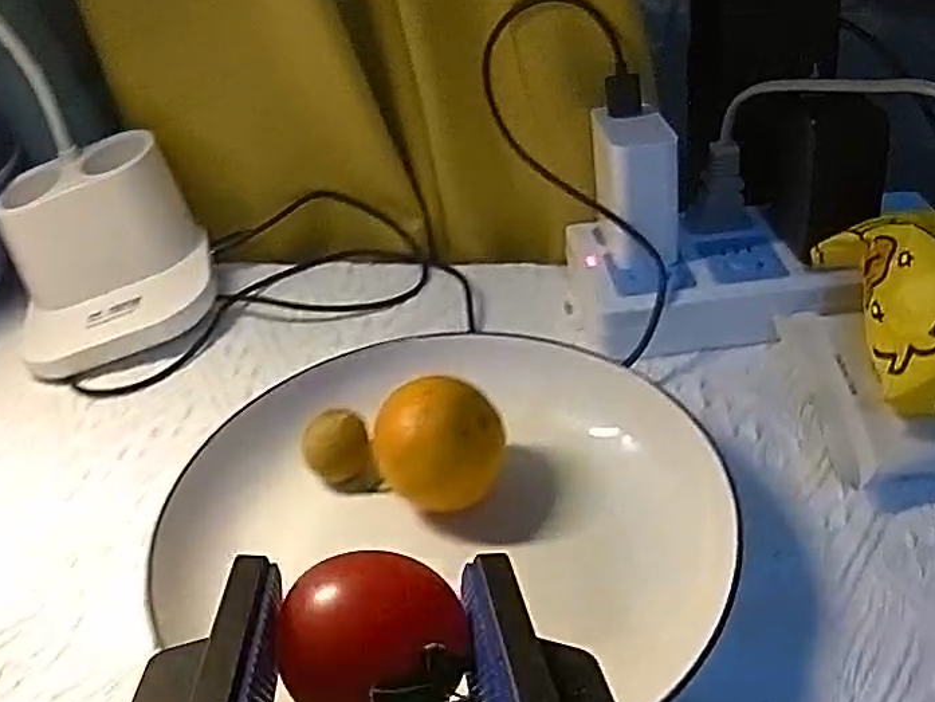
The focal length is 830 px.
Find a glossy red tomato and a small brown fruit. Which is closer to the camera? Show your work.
Glossy red tomato: at (366, 639), depth ≈ 10.5 cm
Small brown fruit: at (336, 447), depth ≈ 28.0 cm
Depths: 10.5 < 28.0
Answer: glossy red tomato
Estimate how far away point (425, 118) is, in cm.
36.2
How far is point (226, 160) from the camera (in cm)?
40.4
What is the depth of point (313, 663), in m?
0.105
